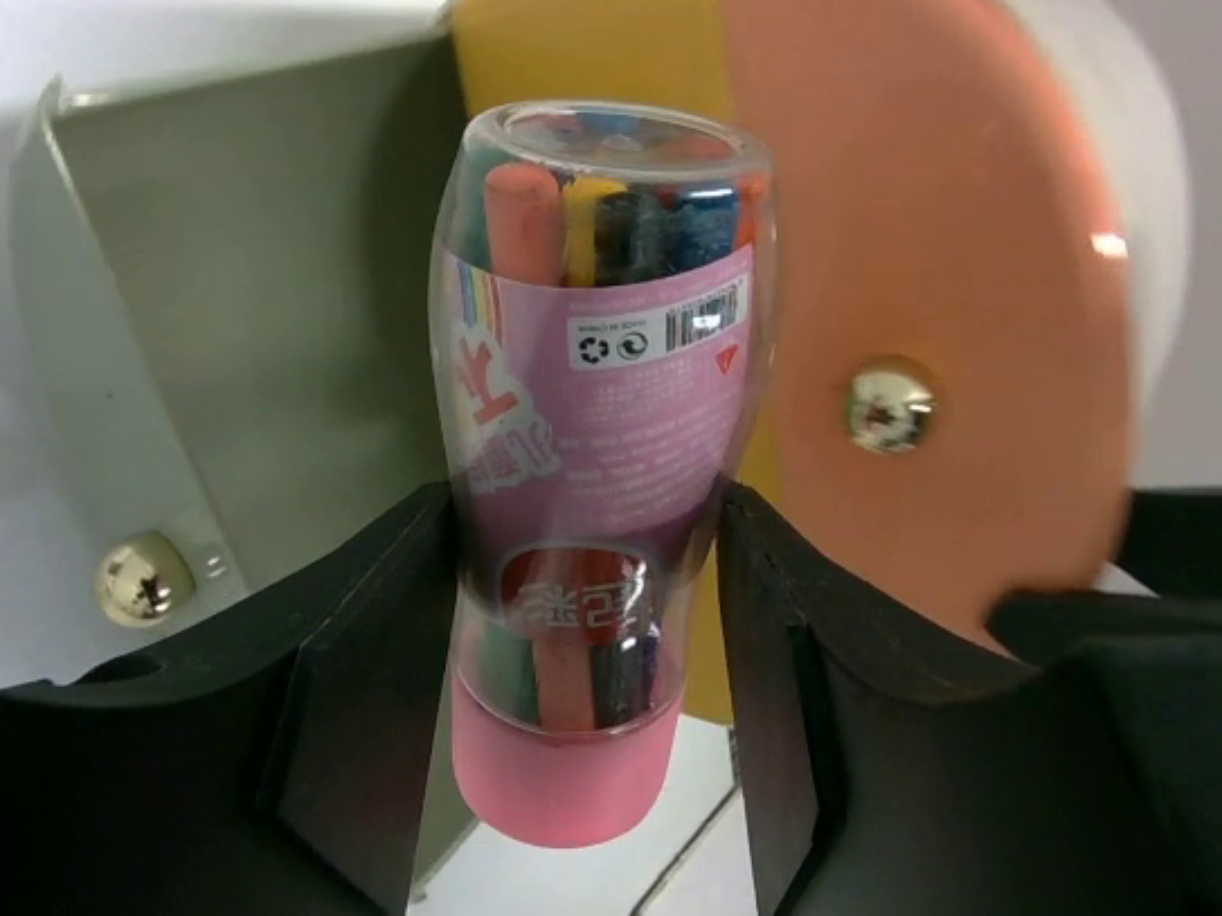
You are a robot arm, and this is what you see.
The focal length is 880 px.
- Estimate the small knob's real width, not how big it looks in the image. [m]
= 0.018
